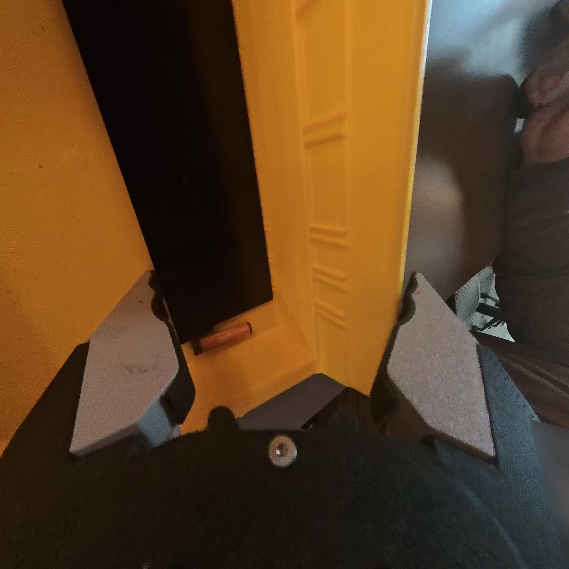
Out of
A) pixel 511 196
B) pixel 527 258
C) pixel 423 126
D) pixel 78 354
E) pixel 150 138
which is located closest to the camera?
pixel 78 354

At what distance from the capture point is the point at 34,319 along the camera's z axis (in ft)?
0.39

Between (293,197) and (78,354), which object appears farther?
(293,197)

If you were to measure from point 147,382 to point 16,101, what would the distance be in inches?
5.04

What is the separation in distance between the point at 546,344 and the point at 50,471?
655mm

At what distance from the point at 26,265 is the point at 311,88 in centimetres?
15.3

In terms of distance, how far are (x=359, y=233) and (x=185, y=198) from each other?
0.325ft

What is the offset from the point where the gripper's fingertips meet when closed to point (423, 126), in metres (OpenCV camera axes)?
(0.133, -0.137, 0.076)

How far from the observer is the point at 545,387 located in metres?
0.37

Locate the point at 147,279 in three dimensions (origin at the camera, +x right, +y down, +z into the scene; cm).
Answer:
(-6.5, -0.2, 11.3)

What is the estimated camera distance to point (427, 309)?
9.5 centimetres

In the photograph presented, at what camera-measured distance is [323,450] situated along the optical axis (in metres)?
0.05

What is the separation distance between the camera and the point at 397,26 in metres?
0.07

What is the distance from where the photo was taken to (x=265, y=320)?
19.9 centimetres

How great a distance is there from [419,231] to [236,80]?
0.784 feet

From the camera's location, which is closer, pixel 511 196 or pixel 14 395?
pixel 14 395

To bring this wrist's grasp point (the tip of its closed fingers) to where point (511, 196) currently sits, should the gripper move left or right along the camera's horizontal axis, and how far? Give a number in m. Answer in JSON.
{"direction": "right", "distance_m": 0.337}

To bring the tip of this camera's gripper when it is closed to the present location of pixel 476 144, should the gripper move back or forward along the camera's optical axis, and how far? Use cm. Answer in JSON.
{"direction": "forward", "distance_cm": 12.9}

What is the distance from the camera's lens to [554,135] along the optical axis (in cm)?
27.8

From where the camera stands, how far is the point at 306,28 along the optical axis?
0.305ft

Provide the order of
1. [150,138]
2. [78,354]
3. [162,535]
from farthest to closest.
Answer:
1. [150,138]
2. [78,354]
3. [162,535]

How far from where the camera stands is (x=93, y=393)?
0.211 ft

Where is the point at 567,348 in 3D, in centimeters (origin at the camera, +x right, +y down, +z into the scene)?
(48.8, 11.1, 41.2)

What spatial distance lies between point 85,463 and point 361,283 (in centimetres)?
11.0

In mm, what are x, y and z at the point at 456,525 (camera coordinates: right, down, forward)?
(29, 41, 41)

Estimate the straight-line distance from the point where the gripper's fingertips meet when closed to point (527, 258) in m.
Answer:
0.48

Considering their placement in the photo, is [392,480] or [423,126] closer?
[392,480]
